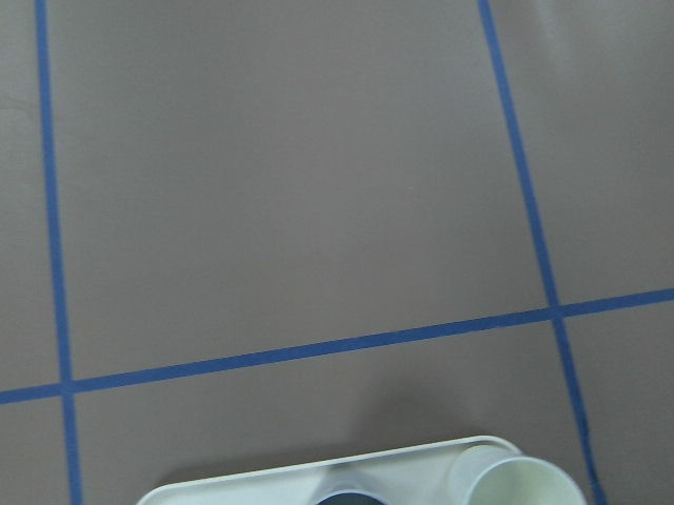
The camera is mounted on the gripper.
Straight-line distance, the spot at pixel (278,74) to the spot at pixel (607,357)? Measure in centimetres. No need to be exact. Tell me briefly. Around 37 cm, point to point.
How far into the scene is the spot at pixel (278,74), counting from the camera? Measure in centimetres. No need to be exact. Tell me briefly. The spot at pixel (278,74) sits about 44 cm away.
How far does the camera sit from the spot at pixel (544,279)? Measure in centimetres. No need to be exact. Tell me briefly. 40 cm, roughly.
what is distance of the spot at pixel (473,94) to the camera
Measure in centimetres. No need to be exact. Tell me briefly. The camera is 43 cm from the spot at pixel (473,94).
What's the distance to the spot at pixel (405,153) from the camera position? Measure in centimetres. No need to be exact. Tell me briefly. 42 cm from the camera.
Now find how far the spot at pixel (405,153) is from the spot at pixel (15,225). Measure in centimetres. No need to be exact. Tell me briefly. It comes to 34 cm.
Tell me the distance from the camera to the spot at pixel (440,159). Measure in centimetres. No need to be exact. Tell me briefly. Roughly 42 cm.
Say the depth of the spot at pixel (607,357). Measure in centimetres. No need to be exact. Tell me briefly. 39 cm from the camera.
